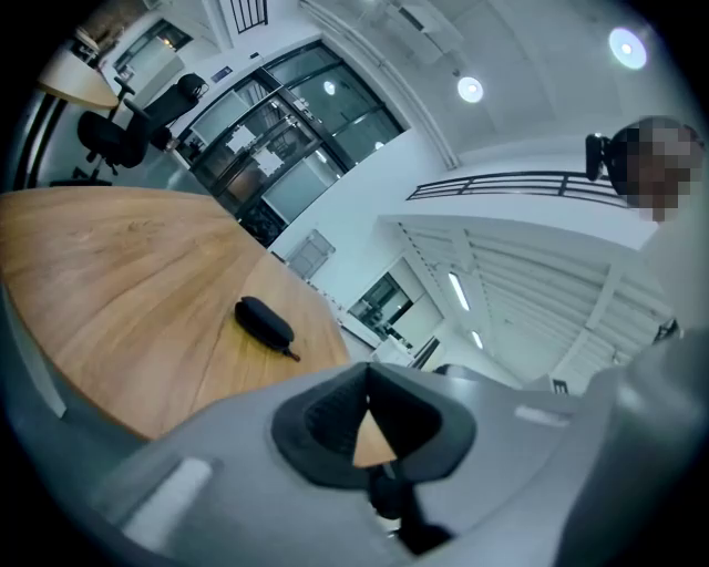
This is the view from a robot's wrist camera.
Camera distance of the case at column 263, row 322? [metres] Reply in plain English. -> The scene depth at the case at column 263, row 322 is 0.34 m.
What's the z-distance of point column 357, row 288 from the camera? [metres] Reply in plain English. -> The distance from the camera to point column 357, row 288 is 3.88 m.
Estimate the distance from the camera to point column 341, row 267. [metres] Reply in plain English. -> In camera coordinates, point column 341, row 267 has a depth of 3.59 m.
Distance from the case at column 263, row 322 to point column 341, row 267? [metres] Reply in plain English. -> The straight-line distance between point column 341, row 267 and the case at column 263, row 322 is 3.27 m.
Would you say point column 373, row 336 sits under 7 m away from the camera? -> yes
